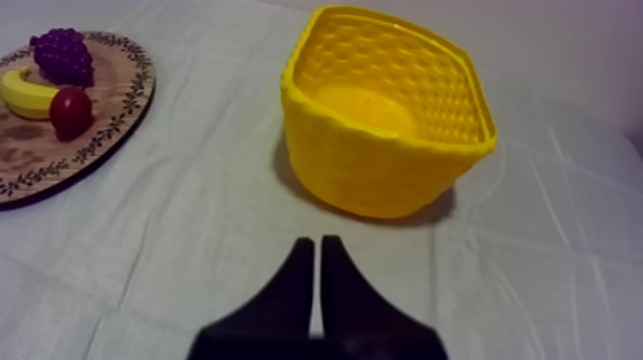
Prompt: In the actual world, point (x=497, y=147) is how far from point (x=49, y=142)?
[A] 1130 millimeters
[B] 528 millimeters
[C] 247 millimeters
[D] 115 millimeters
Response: B

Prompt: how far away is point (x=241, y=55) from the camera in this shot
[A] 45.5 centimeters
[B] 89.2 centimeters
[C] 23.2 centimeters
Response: A

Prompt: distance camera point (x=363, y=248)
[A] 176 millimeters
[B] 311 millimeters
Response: B

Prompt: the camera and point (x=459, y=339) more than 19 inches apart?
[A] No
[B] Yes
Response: A

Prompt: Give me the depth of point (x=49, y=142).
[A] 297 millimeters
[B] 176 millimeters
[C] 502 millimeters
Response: A

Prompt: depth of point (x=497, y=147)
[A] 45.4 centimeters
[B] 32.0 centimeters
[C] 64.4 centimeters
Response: A

